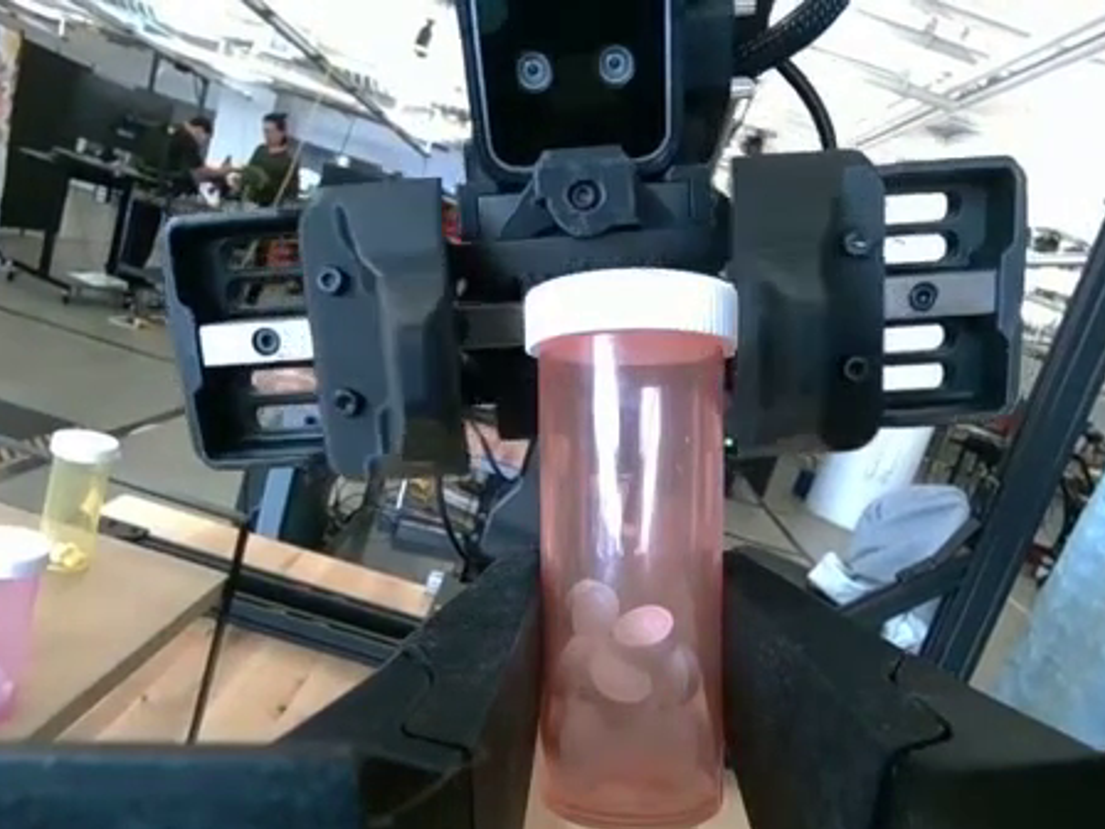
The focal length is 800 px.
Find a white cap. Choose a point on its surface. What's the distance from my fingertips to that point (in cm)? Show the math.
Where the fingertips would meet: at (639, 590), depth ~ 11.0 cm
White cap: at (612, 299), depth ~ 9.4 cm
Forward = object depth - fingertip depth = 9.4 - 11.0 = -1.6 cm
Right of the fingertips ~ -0.4 cm
Down from the fingertips ~ -3.7 cm
Straight-line distance = sqrt(forward**2 + right**2 + down**2) = sqrt((-1.6)**2 + (-0.4)**2 + (-3.7)**2) = 4.1 cm
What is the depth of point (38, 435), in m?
2.97
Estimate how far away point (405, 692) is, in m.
0.07
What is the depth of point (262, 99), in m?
5.16
